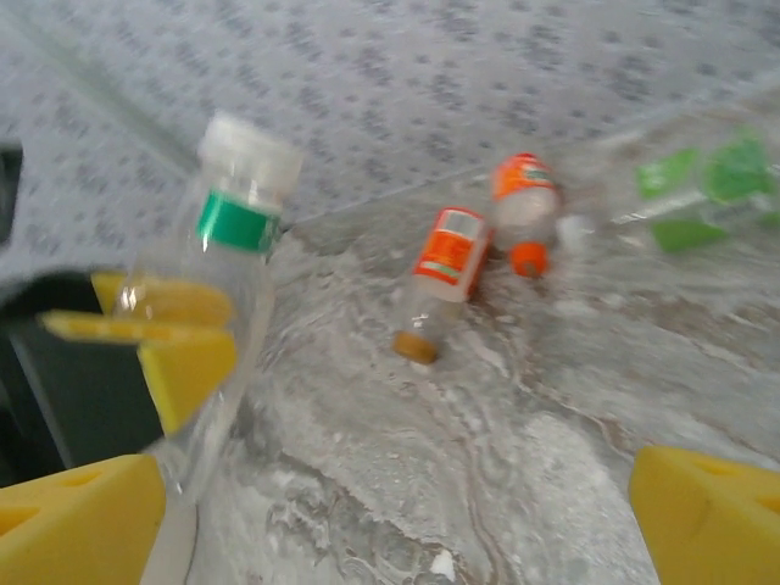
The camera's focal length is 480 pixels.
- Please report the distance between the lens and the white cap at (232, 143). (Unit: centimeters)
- About 18.4 cm
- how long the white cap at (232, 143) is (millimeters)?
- About 42 mm
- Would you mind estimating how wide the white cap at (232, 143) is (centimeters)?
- About 1.7 cm
